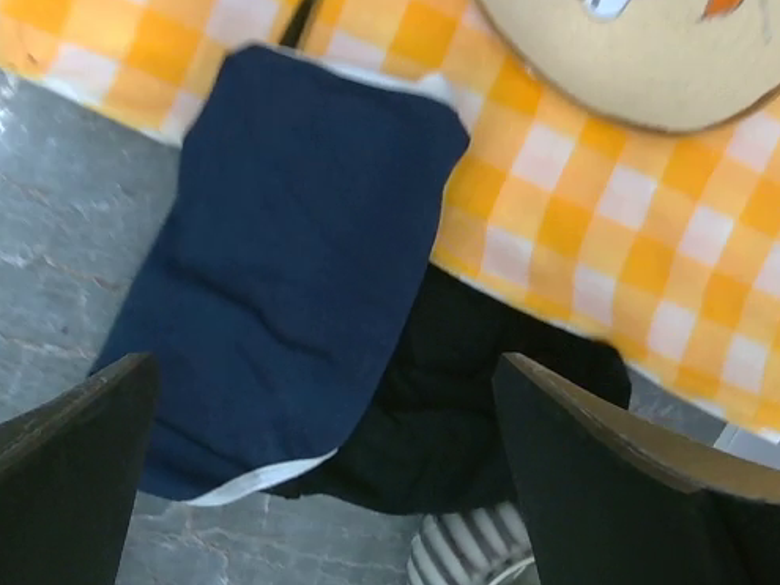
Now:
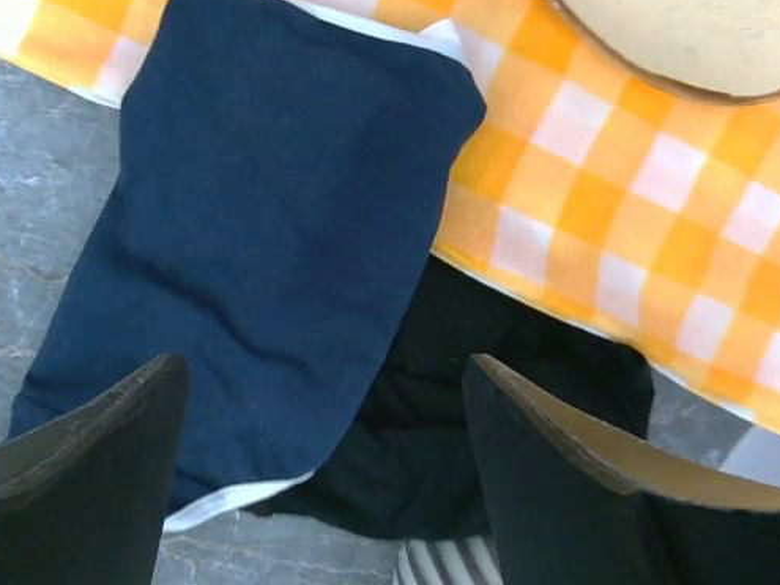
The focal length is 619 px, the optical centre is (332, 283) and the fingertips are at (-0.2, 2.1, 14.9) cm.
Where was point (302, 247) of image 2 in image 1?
[326, 254]
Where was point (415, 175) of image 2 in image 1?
[415, 193]
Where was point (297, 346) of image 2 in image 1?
[322, 338]
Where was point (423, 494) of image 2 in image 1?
[431, 470]
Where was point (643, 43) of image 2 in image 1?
[596, 91]
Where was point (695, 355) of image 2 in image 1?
[665, 354]
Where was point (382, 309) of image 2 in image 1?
[392, 307]
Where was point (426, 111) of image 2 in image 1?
[422, 141]
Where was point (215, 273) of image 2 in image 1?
[253, 278]
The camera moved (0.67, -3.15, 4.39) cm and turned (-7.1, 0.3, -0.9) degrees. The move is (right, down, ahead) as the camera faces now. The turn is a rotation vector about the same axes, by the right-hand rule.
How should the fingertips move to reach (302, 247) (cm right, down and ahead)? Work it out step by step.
Match in image 1: (326, 254)
Lens distortion: small
Corrected for the turn = (326, 254) rotated by (7.1, -0.3, 0.9) degrees = (324, 176)
Shift in y = 176 − 247 = -71 px
Pixels from centre = 176 − 283 = -107 px
Depth = (focal length × move down − pixels from centre × move ahead) ÷ shift = (619 × (-3.15) − (-107) × 4.39) ÷ (-71) = (-1949.85 − (-469.73)) ÷ (-71) = -1480.12 ÷ (-71) = 20.8 cm
Right of the camera = (x − centre x) × depth ÷ focal length = (302 − 332) × 20.8 ÷ 619 = -1.0 cm
Down from the camera = (y − centre y) × depth ÷ focal length = (247 − 283) × 20.8 ÷ 619 = -1.2 cm
From the fingertips = (right, down, depth) − fingertips = (-1.0, -1.2, 20.8) − (-0.2, 2.1, 14.9) = (-0.8, -3.3, 5.9) cm
Between the fingers? no
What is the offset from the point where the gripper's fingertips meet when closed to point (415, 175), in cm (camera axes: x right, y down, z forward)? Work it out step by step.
Match in image 1: (415, 193)
Lens distortion: small
Corrected for the turn = (415, 193) rotated by (7.1, -0.3, 0.9) degrees = (416, 114)
Shift in y = 114 − 175 = -61 px
Pixels from centre = 114 − 283 = -169 px
Depth = (focal length × move down − pixels from centre × move ahead) ÷ shift = (619 × (-3.15) − (-169) × 4.39) ÷ (-61) = (-1949.85 − (-741.91)) ÷ (-61) = -1207.94 ÷ (-61) = 19.8 cm
Right of the camera = (x − centre x) × depth ÷ focal length = (415 − 332) × 19.8 ÷ 619 = 2.7 cm
Down from the camera = (y − centre y) × depth ÷ focal length = (175 − 283) × 19.8 ÷ 619 = -3.5 cm
From the fingertips = (right, down, depth) − fingertips = (2.7, -3.5, 19.8) − (-0.2, 2.1, 14.9) = (2.9, -5.6, 4.9) cm
Between the fingers? no
